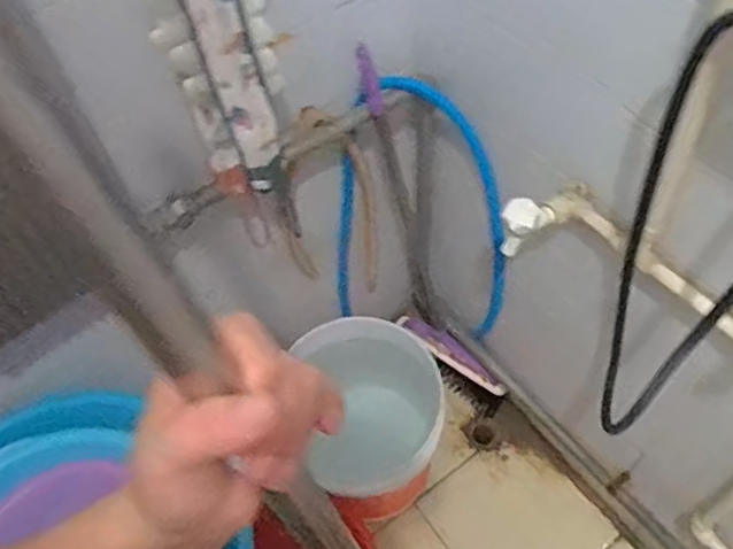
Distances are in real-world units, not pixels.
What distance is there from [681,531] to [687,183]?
693mm

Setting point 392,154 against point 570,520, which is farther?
point 570,520

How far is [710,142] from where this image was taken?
645mm

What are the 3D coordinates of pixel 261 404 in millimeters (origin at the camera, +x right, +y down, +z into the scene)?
(-37, 46, 234)

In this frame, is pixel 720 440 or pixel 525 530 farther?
pixel 525 530

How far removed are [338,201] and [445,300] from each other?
1.347 feet

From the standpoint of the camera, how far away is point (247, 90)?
74.0cm

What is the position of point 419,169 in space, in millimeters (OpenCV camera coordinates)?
(92, -180, 1142)

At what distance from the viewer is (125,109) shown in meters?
0.843

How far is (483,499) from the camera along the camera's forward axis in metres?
1.399

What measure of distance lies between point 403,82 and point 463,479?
0.879 meters

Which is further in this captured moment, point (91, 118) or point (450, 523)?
point (450, 523)

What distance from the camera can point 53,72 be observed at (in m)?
0.721

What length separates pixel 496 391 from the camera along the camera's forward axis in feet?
4.611

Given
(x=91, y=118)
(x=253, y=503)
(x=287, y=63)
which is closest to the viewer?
(x=253, y=503)

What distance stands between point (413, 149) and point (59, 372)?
0.640m

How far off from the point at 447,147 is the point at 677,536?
76.3cm

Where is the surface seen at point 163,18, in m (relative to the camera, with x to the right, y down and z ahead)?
(-0.202, -0.255, 0.662)

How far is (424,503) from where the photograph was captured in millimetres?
1424

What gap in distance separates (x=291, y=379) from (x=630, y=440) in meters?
1.032

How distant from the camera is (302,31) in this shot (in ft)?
2.924

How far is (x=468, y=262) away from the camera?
1358 mm

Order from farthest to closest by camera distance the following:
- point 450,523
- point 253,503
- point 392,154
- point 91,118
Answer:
1. point 450,523
2. point 392,154
3. point 91,118
4. point 253,503
